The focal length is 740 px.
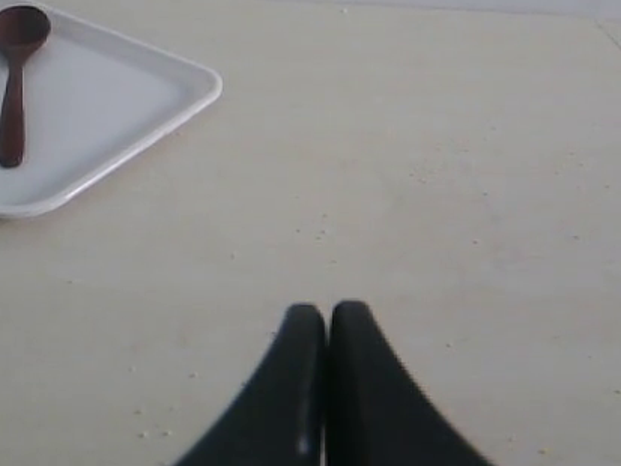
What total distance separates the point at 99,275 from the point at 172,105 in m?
0.160

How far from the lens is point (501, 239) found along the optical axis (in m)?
0.422

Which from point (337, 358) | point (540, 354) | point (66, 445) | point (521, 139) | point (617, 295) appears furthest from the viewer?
point (521, 139)

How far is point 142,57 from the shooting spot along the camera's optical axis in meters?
0.532

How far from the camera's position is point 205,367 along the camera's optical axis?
33.7 centimetres

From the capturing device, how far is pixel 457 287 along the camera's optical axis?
1.277 feet

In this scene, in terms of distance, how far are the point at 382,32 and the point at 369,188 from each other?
22.4 cm

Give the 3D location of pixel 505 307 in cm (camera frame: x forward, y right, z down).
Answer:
(38.1, 10.0, 3.8)

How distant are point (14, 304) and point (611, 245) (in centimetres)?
32.0

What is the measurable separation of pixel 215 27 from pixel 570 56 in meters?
0.299

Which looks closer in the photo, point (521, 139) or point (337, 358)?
point (337, 358)

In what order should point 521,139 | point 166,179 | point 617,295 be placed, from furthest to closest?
point 521,139, point 166,179, point 617,295

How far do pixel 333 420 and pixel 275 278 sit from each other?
27.8 cm

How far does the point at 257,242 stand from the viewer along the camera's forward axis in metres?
0.401

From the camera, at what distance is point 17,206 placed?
39.2cm

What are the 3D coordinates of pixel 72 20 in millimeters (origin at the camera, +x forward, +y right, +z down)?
(554, -179, -160)

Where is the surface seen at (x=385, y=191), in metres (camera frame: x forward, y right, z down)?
(0.446, 0.045, -0.025)

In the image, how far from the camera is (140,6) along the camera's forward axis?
0.607 meters

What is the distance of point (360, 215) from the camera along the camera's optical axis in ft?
1.400

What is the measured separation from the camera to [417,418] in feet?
0.284

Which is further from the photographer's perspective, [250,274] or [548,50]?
[548,50]

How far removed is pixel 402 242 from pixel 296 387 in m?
0.324

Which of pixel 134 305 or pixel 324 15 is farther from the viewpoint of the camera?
pixel 324 15
